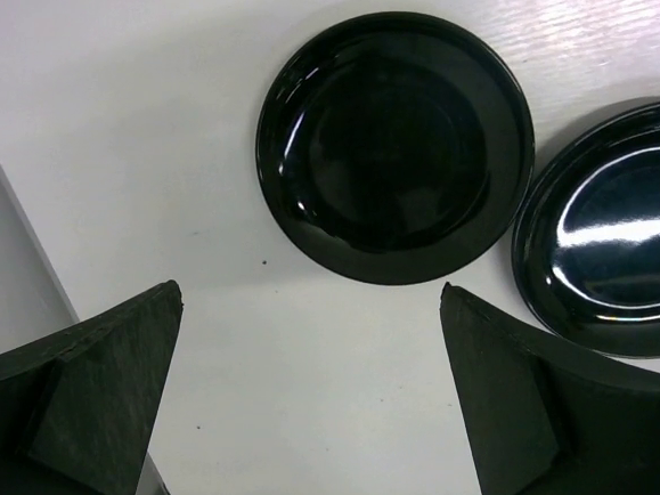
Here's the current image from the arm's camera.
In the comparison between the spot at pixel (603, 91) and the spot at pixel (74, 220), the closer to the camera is the spot at pixel (603, 91).
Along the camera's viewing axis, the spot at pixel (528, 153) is 23 cm out.
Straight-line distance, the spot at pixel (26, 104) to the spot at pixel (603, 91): 34 cm.
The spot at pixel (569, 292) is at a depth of 26 cm.
